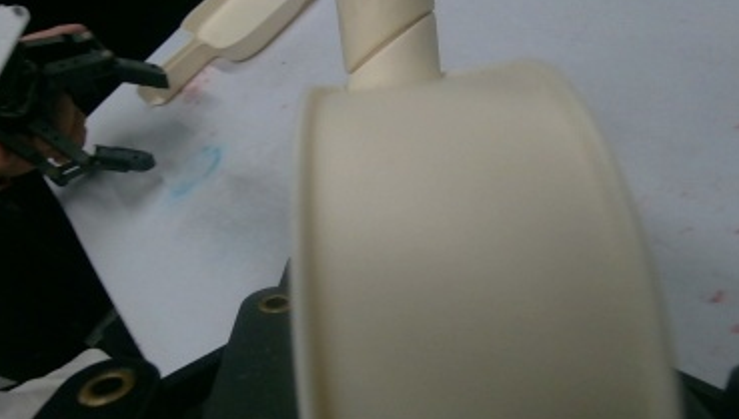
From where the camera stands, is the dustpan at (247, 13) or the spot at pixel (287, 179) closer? spot at pixel (287, 179)
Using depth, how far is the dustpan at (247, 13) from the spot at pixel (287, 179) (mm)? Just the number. 284
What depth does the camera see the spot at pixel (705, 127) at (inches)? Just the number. 6.7
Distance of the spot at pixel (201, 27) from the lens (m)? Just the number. 0.511
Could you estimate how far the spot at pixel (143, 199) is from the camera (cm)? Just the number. 35.4
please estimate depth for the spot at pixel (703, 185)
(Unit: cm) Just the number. 15.8
